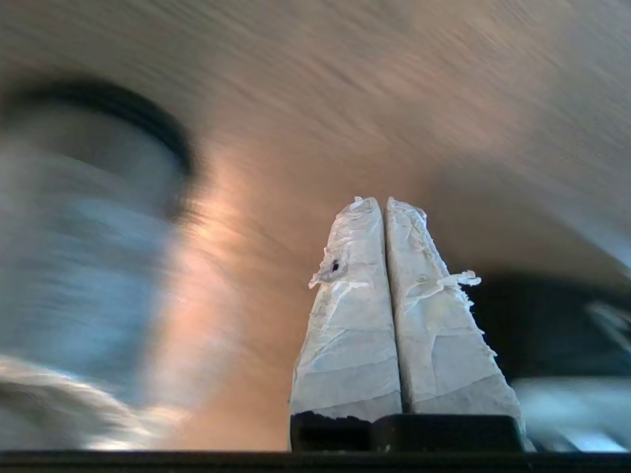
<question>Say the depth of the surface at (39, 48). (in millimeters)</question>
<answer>443</answer>
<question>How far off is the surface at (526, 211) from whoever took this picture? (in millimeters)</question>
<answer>592</answer>
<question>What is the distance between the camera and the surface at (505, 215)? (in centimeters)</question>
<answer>59.5</answer>
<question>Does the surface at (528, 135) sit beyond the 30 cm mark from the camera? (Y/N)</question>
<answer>Y</answer>
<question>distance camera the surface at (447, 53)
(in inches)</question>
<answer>17.8</answer>
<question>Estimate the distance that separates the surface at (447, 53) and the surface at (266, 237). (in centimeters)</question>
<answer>32.3</answer>
